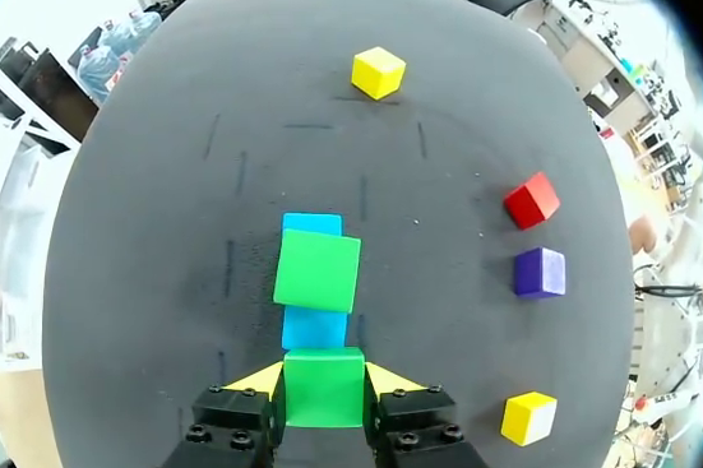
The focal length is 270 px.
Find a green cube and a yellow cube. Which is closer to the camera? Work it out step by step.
Green cube: pixel (318, 265), depth ≈ 10.3 cm
Yellow cube: pixel (378, 70), depth ≈ 15.8 cm
Compare the depths: 10.3 < 15.8
Closer: green cube
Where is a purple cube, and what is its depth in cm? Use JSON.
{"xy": [539, 265], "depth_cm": 13.7}
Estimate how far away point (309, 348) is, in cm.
11.9
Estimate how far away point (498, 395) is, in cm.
14.6
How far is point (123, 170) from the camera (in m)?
0.17
